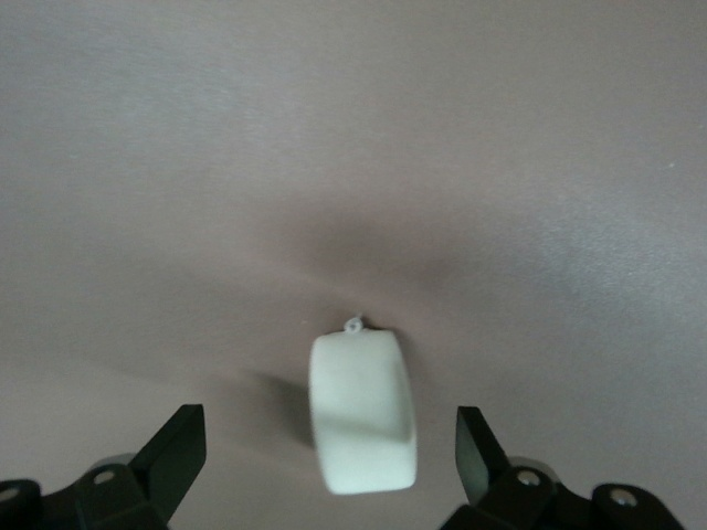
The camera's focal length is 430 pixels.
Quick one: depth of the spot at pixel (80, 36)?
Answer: around 0.155 metres
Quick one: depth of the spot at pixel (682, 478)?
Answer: around 0.196 metres
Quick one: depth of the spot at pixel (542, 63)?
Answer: around 0.158 metres
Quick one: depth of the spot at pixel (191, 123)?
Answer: around 0.161 metres
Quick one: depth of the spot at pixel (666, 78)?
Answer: around 0.160 metres
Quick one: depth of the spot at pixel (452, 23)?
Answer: around 0.155 metres
